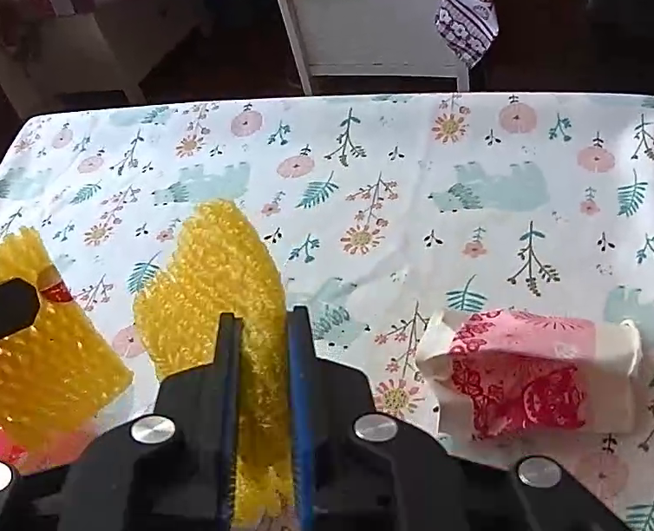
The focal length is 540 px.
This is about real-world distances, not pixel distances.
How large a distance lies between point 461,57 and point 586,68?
23.5cm

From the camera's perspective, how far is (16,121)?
65.4 cm

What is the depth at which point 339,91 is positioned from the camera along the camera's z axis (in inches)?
47.11

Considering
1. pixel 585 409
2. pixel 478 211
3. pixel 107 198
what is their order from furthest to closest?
pixel 107 198, pixel 478 211, pixel 585 409

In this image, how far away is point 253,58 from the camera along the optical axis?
141.1 cm

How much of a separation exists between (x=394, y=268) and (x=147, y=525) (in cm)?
20.8

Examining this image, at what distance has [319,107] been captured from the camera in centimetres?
34.2

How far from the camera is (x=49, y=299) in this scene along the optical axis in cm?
18.1

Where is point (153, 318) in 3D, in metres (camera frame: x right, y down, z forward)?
(-0.048, 0.016, 0.143)

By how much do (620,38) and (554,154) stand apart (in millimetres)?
648

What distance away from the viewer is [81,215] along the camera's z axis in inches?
13.50

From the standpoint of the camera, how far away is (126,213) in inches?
13.12

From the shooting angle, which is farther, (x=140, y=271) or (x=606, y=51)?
(x=606, y=51)

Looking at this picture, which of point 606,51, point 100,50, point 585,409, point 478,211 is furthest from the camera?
point 100,50

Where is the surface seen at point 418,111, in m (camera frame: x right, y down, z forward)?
(0.059, -0.094, 0.321)

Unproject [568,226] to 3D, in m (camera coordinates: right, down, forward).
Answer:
(0.125, -0.017, 0.255)

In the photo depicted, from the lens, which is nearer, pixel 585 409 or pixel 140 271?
pixel 585 409

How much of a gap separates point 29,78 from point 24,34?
0.171 metres

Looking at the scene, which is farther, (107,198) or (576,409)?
(107,198)

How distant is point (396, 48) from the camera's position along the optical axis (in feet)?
3.335

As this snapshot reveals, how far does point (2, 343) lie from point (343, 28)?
1.008 meters

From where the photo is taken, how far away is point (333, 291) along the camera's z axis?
0.863 feet

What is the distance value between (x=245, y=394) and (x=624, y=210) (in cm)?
23.0
